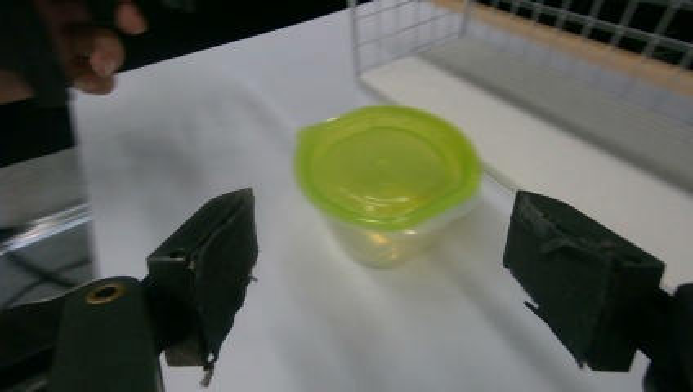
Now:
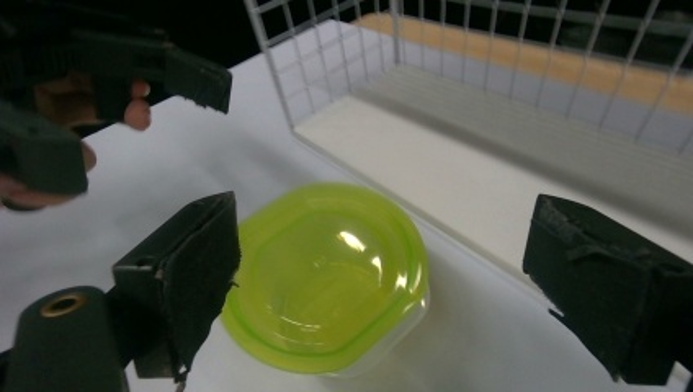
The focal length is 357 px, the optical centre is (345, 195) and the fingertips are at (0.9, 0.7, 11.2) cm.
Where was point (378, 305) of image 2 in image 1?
[428, 198]
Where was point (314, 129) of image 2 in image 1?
[379, 78]
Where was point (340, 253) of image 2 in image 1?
[401, 160]
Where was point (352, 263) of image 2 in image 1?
[410, 168]
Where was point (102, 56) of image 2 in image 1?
out of view
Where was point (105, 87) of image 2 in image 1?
out of view
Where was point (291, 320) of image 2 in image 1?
[354, 195]
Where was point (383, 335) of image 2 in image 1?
[430, 218]
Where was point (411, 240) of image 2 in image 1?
[467, 159]
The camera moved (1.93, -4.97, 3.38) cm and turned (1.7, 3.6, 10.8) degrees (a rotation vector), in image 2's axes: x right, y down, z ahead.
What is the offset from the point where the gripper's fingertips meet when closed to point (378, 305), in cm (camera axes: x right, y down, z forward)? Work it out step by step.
Same point in image 1: (428, 198)
Lens distortion: small
Corrected for the turn = (428, 198) rotated by (-1.7, -3.6, -10.8) degrees = (405, 195)
Disparity in y = 195 - 305 = -110 px
Pixels from centre = 195 - 195 = 0 px
Depth = (focal length * move down - pixels from centre * move ahead) / disparity = (357 * (-4.97) - 0 * 3.38) / (-110) = (-1774.29 - 0) / (-110) = -1774.29 / (-110) = 16.1 cm
Right of the camera = (x - centre x) * depth / focal length = (378 - 345) * 16.1 / 357 = 1.5 cm
Down from the camera = (y - centre y) * depth / focal length = (305 - 195) * 16.1 / 357 = 5.0 cm
From the fingertips = (right, down, depth) - fingertips = (1.5, 5.0, 16.1) - (0.9, 0.7, 11.2) = (0.6, 4.3, 4.9) cm
Between the fingers? no
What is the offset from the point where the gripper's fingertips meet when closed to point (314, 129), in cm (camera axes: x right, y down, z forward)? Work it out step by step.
Same point in image 1: (379, 78)
Lens distortion: small
Corrected for the turn = (379, 78) rotated by (-1.7, -3.6, -10.8) degrees = (335, 88)
Disparity in y = 88 - 129 = -41 px
Pixels from centre = 88 - 195 = -107 px
Depth = (focal length * move down - pixels from centre * move ahead) / disparity = (357 * (-4.97) - (-107) * 3.38) / (-41) = (-1774.29 - (-361.66)) / (-41) = -1412.63 / (-41) = 34.5 cm
Right of the camera = (x - centre x) * depth / focal length = (314 - 345) * 34.5 / 357 = -3.0 cm
Down from the camera = (y - centre y) * depth / focal length = (129 - 195) * 34.5 / 357 = -6.4 cm
From the fingertips = (right, down, depth) - fingertips = (-3.0, -6.4, 34.5) - (0.9, 0.7, 11.2) = (-3.9, -7.1, 23.3) cm
Between the fingers? no
